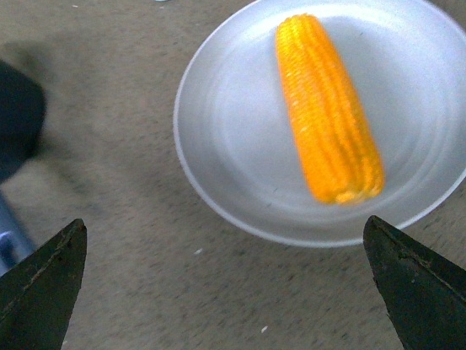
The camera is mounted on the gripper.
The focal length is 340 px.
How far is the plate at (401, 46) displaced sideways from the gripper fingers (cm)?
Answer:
15.1 cm to the right
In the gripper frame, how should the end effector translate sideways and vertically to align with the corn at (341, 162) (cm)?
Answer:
8.3 cm to the right; 4.2 cm down
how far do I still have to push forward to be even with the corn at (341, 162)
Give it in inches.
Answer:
4.1 in
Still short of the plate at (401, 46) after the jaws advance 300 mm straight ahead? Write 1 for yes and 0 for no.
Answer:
0
